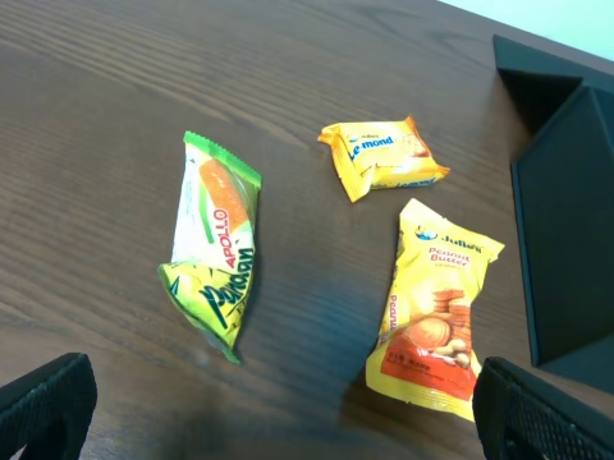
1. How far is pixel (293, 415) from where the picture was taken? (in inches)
7.7 inches
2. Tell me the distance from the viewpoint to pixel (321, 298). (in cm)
23.7 centimetres
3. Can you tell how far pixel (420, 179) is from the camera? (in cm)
30.0 centimetres
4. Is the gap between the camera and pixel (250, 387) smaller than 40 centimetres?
yes
